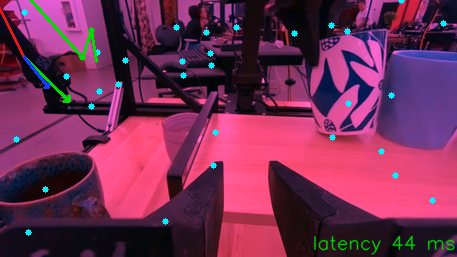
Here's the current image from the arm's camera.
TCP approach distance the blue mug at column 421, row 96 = 14 cm
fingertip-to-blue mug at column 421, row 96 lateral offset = 20 cm to the right
